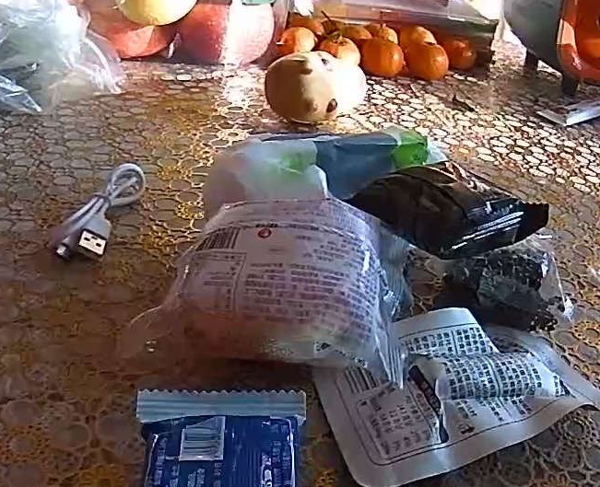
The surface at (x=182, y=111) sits 19 inches from the camera.
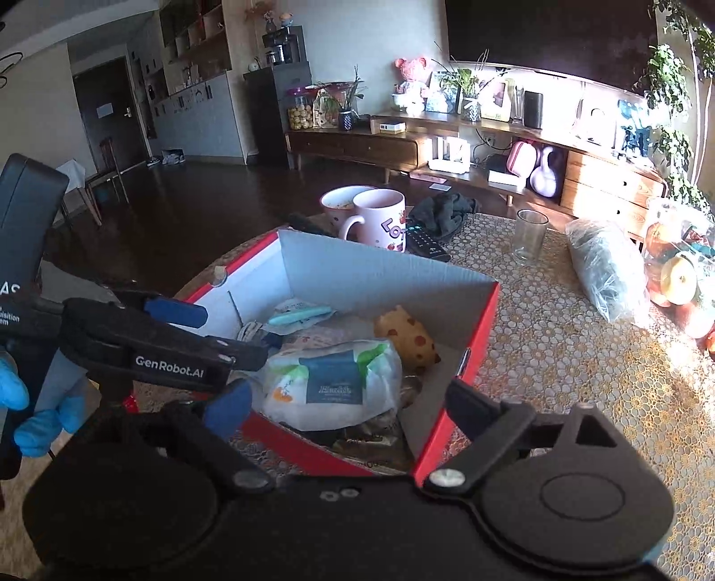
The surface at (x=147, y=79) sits 132 inches from the camera.
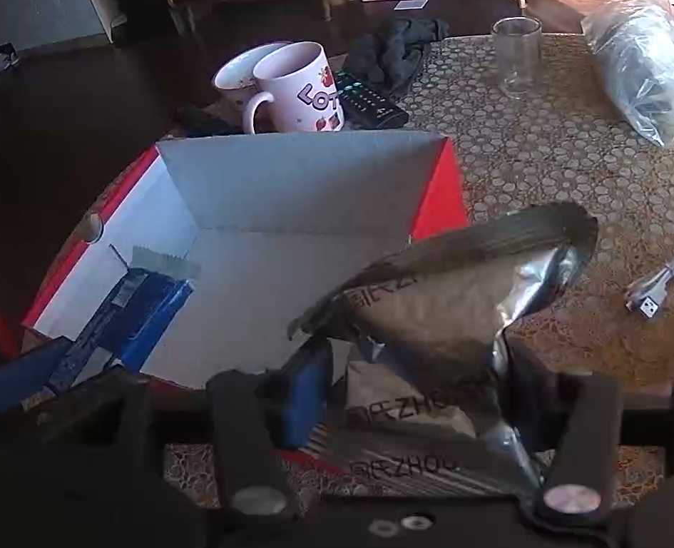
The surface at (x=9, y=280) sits 64 inches from the camera.
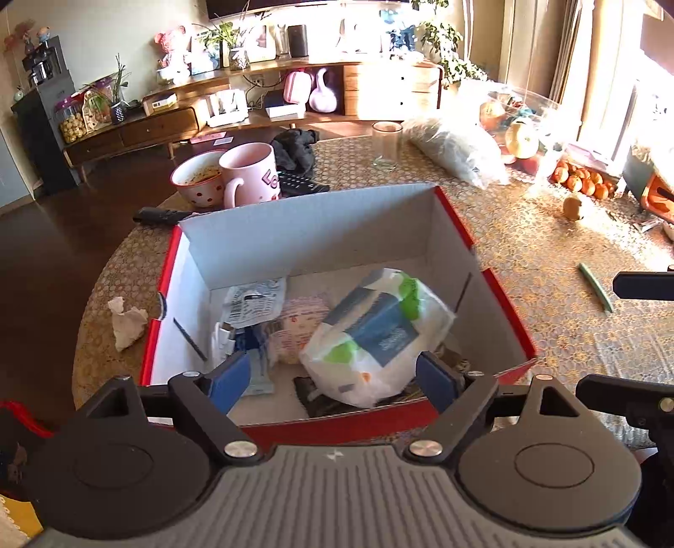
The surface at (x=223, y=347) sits 11 inches from the camera.
